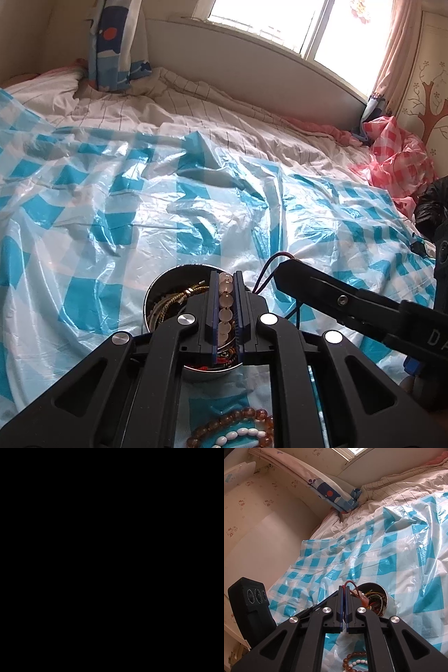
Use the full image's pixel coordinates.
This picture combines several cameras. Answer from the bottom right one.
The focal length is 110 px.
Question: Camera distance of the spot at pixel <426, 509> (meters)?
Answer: Approx. 0.216 meters.

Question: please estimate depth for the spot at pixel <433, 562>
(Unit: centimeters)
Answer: Approx. 13.6 centimeters.

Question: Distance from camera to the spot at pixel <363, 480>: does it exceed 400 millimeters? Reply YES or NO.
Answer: YES.

